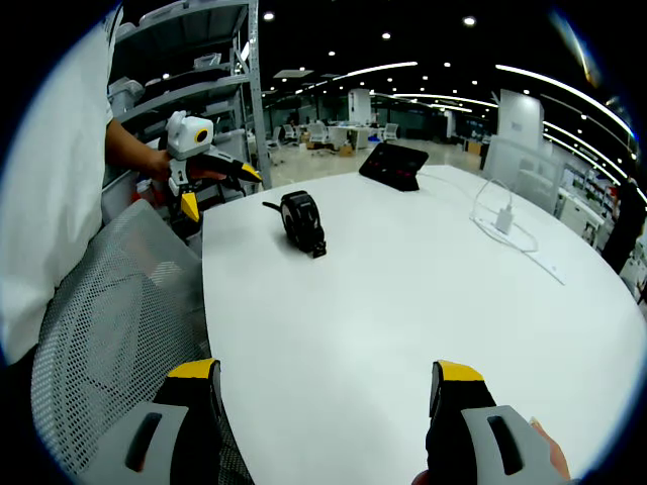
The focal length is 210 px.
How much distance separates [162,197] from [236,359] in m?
1.111

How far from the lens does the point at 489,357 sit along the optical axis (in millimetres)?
167

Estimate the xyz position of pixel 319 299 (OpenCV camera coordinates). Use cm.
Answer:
(-0.8, 5.2, 25.8)

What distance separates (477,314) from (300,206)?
29.3 cm

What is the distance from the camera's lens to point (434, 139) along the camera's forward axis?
4.731 m

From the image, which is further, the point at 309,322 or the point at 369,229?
the point at 369,229

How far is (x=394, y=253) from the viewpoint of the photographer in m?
0.325

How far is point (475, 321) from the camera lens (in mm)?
208

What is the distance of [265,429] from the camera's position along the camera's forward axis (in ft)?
0.438

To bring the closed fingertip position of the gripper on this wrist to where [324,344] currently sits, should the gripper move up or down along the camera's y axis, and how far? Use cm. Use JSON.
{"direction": "down", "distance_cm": 2.8}

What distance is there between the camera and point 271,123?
15.694ft

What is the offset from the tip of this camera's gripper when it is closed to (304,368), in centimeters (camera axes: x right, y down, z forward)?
(-2.5, 4.6, 6.1)

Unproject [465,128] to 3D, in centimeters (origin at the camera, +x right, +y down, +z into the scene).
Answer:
(375.0, -344.9, 408.6)

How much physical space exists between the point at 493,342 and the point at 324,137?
4.817m

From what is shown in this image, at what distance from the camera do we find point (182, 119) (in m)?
0.231

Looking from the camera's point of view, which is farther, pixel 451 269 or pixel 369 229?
pixel 369 229

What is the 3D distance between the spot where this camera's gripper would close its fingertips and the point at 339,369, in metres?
0.074

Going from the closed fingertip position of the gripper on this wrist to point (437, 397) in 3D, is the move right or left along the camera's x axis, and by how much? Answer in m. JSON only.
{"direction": "right", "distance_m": 0.047}

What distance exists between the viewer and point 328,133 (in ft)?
13.525

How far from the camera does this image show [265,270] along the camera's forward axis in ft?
1.006

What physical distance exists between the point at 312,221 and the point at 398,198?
284mm

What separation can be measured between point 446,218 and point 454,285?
0.708 ft

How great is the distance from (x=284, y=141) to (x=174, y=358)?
5594 millimetres

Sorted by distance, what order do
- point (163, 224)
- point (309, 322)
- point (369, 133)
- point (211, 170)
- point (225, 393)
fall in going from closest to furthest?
1. point (225, 393)
2. point (309, 322)
3. point (163, 224)
4. point (211, 170)
5. point (369, 133)

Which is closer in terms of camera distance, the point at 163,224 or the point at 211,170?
the point at 163,224

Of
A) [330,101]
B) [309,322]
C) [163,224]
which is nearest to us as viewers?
[309,322]

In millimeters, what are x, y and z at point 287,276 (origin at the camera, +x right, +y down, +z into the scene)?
(-54, 27, 294)
